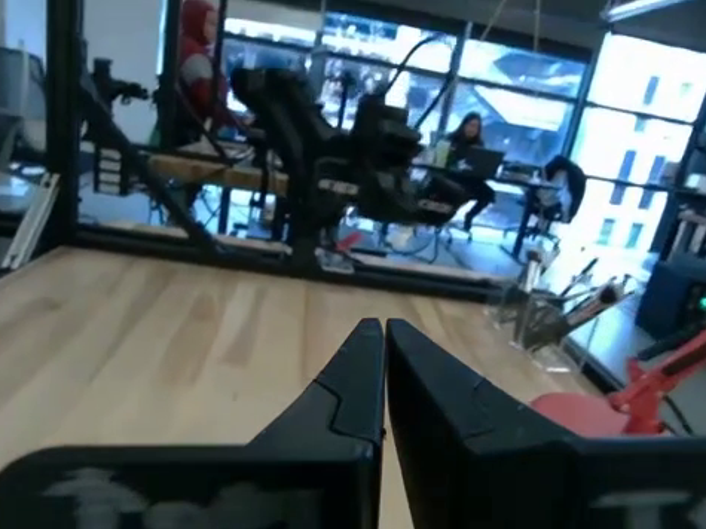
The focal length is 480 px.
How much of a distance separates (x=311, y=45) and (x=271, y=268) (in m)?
4.247

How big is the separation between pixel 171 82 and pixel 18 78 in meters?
1.716

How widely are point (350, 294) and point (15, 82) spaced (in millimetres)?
3260

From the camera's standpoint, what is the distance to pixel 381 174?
1.812ft

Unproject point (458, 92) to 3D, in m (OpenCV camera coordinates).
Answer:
(1.020, -1.663, 4.660)

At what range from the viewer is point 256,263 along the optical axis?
0.744 metres

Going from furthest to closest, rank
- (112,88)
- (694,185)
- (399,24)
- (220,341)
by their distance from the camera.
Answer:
(399,24)
(694,185)
(112,88)
(220,341)

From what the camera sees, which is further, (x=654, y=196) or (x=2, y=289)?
(x=654, y=196)

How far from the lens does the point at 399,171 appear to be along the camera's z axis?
573 mm

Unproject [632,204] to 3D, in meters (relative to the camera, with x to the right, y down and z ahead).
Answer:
(2.740, -0.592, 4.737)

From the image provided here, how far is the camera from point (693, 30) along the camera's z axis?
455.9cm

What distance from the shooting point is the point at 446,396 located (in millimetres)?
70

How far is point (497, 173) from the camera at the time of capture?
446.0 cm

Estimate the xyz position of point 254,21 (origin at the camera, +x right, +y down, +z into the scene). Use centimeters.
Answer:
(-89.9, -222.9, 437.2)

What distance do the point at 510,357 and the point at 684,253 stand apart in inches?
143.77

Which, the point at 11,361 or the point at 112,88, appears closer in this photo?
the point at 11,361

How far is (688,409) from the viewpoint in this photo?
93.84 inches

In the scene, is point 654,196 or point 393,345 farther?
point 654,196

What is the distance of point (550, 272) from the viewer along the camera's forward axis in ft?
2.330

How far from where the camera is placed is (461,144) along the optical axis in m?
4.334

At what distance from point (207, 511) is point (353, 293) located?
699 mm

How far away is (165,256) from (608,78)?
5.068 m

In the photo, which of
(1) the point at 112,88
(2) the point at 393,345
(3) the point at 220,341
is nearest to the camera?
(2) the point at 393,345
